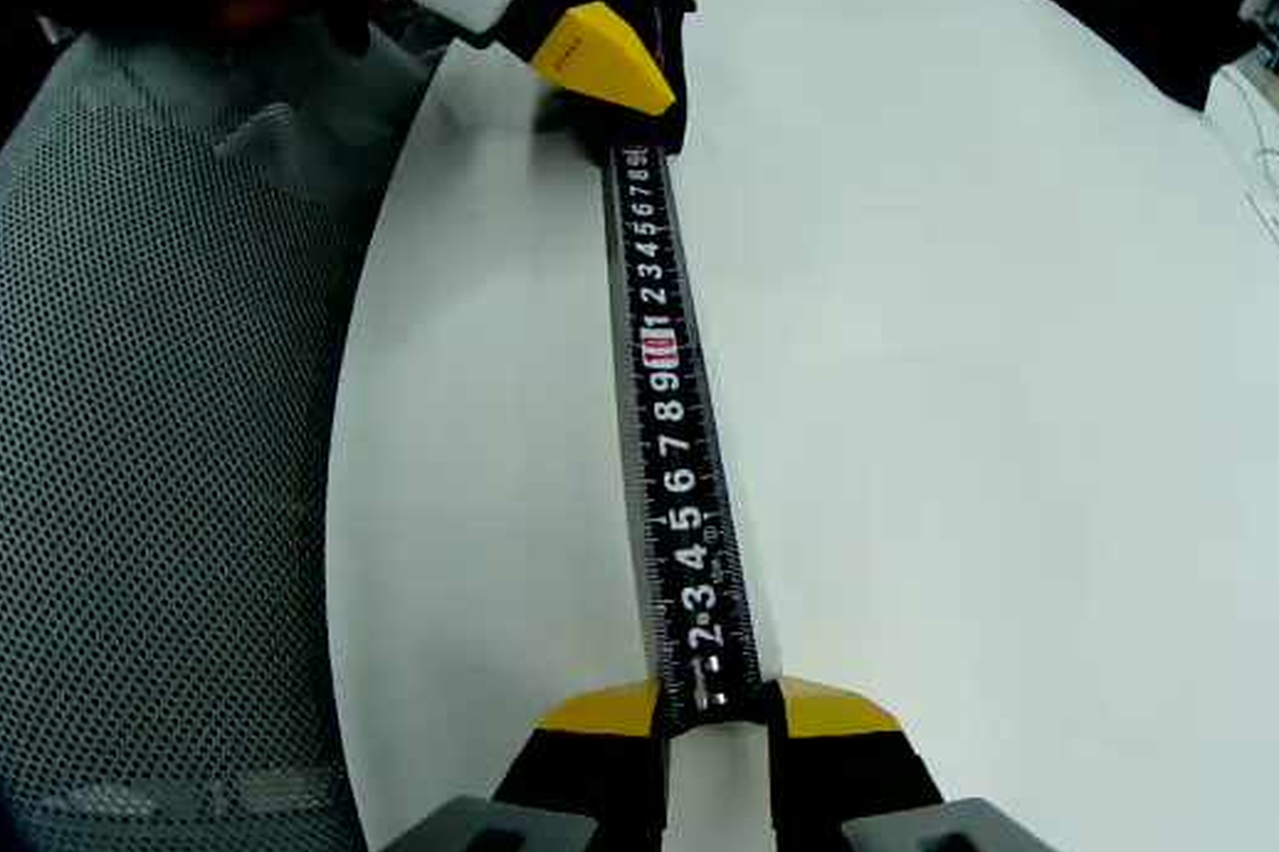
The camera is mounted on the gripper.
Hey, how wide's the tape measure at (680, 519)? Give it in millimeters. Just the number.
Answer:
23
